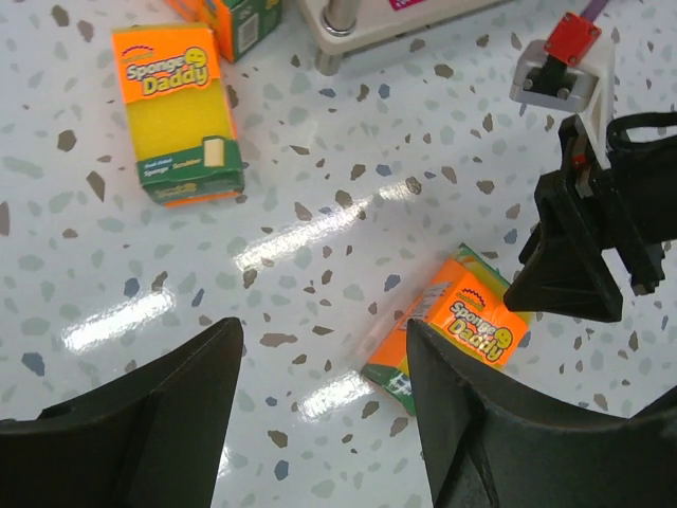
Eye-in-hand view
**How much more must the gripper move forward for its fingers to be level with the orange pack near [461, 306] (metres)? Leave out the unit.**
0.10

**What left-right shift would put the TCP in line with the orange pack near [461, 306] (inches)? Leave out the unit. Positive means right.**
+4

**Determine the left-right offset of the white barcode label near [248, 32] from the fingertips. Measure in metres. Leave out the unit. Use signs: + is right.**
-0.07

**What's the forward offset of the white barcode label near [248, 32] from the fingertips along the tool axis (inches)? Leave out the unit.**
12

